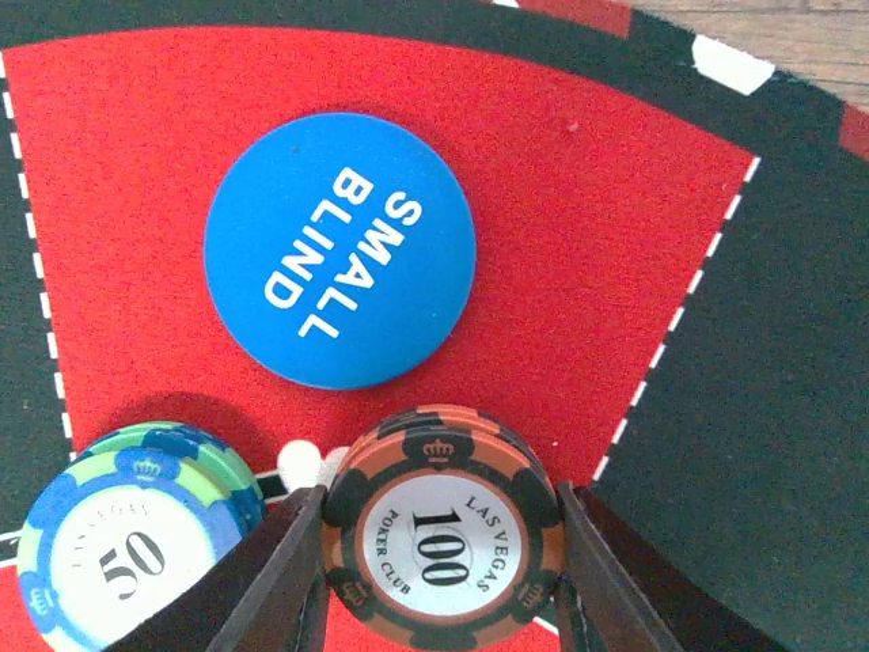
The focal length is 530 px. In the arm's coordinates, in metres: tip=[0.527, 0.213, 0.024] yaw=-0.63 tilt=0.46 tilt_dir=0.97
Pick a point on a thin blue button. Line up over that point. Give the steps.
Thin blue button: at (342, 245)
Where the gripper would land: (440, 517)
Offset right in the picture ≈ -0.018 m
Offset up in the picture ≈ 0.048 m
Picture right, in the arm's axes = (cos(yaw), sin(yaw)) = (cos(-0.63), sin(-0.63)) = (0.808, -0.589)
Picture up, in the arm's axes = (-sin(yaw), cos(yaw)) = (0.589, 0.808)
Move = offset right × picture right + offset up × picture up = -0.018 × (0.808, -0.589) + 0.048 × (0.589, 0.808) = (0.014, 0.049) m
Goal = tip + move = (0.527, 0.213) + (0.014, 0.049) = (0.541, 0.262) m
Distance to move = √(0.014² + 0.049²) = 0.051 m
Already lined up (within 0.02 m)? 0.051 ≥ 0.02, so no
